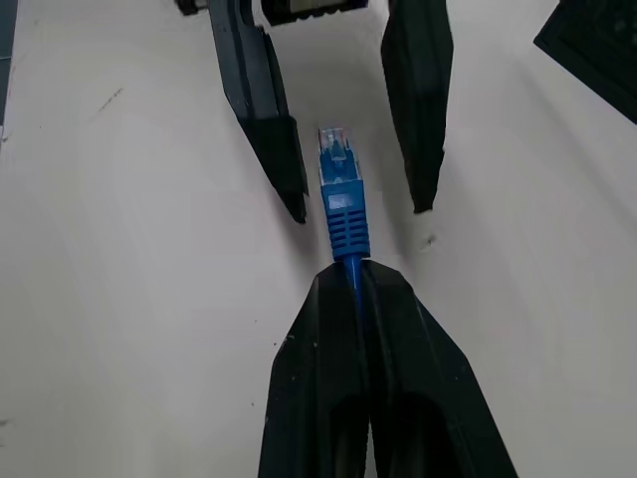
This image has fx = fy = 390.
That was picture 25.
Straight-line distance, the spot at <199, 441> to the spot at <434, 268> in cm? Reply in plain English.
The straight-line distance between the spot at <199, 441> and the spot at <434, 268> is 10.3 cm.
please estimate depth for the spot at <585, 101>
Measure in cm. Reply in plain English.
The spot at <585, 101> lies at roughly 21.2 cm from the camera.
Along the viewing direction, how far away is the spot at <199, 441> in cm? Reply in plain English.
From where the picture was taken, the spot at <199, 441> is about 12.3 cm away.
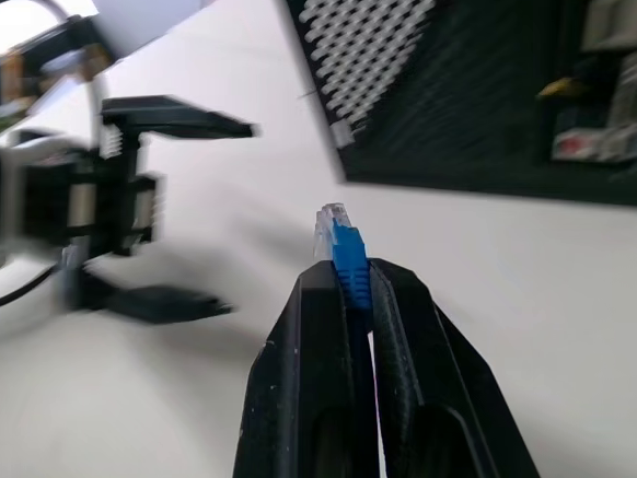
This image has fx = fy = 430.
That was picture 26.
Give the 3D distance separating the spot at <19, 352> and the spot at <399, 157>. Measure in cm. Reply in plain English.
The spot at <399, 157> lies at a distance from the spot at <19, 352> of about 28.0 cm.
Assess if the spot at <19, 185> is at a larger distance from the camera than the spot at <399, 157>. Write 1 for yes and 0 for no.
0
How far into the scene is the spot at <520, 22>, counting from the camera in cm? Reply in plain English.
The spot at <520, 22> appears at a camera distance of 18.4 cm.
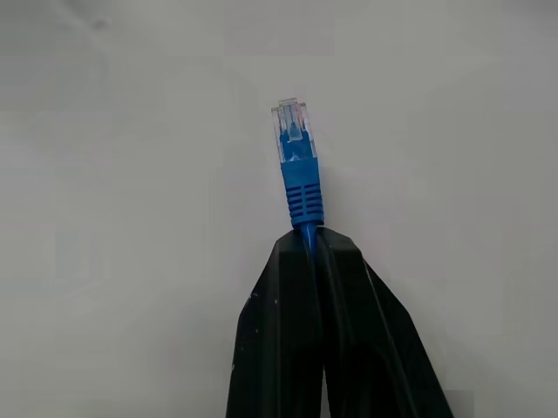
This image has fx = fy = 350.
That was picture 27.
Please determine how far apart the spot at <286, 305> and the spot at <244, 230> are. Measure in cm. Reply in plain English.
The spot at <286, 305> and the spot at <244, 230> sit about 5.5 cm from each other.
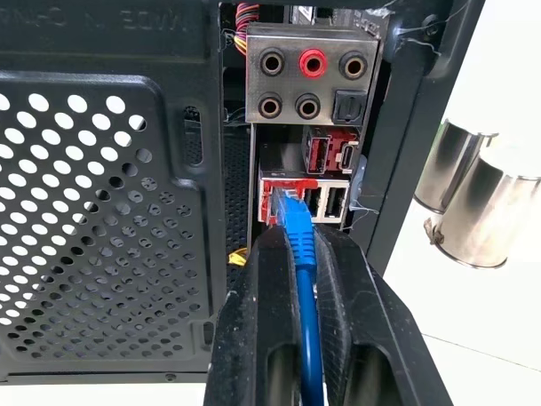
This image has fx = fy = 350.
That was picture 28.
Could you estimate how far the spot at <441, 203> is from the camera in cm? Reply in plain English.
Looking through the camera, the spot at <441, 203> is about 35.6 cm away.
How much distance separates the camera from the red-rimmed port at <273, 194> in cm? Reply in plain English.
The red-rimmed port at <273, 194> sits 12.8 cm from the camera.
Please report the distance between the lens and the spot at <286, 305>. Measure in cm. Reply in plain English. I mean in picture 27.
From the lens, the spot at <286, 305> is about 6.4 cm away.
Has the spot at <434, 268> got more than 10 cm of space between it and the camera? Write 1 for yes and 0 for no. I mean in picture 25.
1
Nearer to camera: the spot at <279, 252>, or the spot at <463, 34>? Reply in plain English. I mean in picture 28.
Comparing the spot at <279, 252> with the spot at <463, 34>, the nearer to the camera is the spot at <279, 252>.
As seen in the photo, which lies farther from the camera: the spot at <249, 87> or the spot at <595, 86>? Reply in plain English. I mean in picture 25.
Of the spot at <249, 87> and the spot at <595, 86>, the more distant from the viewpoint is the spot at <595, 86>.
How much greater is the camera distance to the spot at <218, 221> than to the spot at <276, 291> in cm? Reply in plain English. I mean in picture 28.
The spot at <218, 221> is farther from the camera than the spot at <276, 291> by 6.7 cm.
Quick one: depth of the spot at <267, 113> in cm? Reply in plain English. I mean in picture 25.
The distance from the camera to the spot at <267, 113> is 10.6 cm.
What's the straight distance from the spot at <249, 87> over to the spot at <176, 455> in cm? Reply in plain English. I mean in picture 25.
The direct distance between the spot at <249, 87> and the spot at <176, 455> works out to 11.2 cm.
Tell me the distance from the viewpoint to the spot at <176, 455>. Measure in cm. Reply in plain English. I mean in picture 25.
The camera sees the spot at <176, 455> at a depth of 12.1 cm.
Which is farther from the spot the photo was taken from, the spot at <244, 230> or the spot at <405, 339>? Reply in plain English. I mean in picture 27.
Between the spot at <244, 230> and the spot at <405, 339>, the one lying at greater depth is the spot at <244, 230>.
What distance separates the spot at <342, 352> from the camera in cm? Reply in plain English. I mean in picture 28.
The picture puts the spot at <342, 352> at a depth of 6.2 cm.
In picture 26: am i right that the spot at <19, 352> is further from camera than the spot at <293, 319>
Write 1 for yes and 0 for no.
1
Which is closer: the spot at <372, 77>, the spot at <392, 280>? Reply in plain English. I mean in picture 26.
From the camera's viewpoint, the closer of the spot at <372, 77> and the spot at <392, 280> is the spot at <392, 280>.
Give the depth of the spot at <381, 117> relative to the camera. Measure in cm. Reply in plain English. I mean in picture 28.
The spot at <381, 117> lies at roughly 11.3 cm from the camera.
